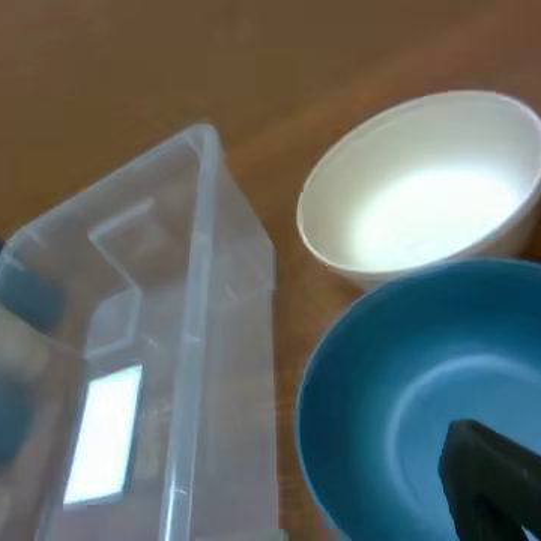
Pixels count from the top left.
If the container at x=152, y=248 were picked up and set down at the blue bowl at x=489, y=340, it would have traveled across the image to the right.
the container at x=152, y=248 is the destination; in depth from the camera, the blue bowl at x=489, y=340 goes farther
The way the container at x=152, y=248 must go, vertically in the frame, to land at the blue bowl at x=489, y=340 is down.
